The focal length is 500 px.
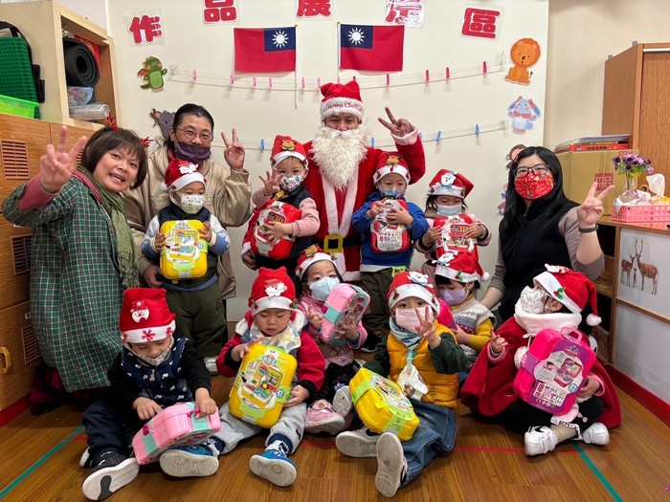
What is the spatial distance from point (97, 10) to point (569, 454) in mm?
4106

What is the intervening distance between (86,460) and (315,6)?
10.6 feet

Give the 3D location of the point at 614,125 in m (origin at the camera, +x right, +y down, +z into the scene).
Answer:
(2.06, -0.92, 3.69)

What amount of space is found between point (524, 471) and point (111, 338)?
1868 millimetres

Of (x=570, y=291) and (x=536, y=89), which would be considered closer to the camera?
(x=570, y=291)

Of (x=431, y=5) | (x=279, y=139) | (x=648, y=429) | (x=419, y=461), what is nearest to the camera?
(x=419, y=461)

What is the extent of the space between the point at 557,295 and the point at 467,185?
1.17 meters

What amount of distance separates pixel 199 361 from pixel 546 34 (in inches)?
129

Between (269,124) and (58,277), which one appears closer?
(58,277)

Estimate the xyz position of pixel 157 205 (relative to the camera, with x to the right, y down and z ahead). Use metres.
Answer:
(-1.07, -0.28, 3.03)

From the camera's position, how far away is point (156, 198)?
10.2ft

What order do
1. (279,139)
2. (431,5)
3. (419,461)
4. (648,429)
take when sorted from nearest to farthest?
(419,461) → (648,429) → (279,139) → (431,5)

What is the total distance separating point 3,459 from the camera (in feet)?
6.73

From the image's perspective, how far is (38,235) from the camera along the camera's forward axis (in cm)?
231

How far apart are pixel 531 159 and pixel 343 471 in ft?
6.03

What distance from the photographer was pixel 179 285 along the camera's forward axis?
2.77 m

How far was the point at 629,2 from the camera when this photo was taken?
3.77 m

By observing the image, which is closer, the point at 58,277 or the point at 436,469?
the point at 436,469

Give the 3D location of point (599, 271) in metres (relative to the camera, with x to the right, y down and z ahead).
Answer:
(1.27, 0.10, 2.41)

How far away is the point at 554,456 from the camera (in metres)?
2.01

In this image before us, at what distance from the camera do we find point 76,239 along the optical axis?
2289 mm

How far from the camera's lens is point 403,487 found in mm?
1818

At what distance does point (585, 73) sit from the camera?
3.84 metres
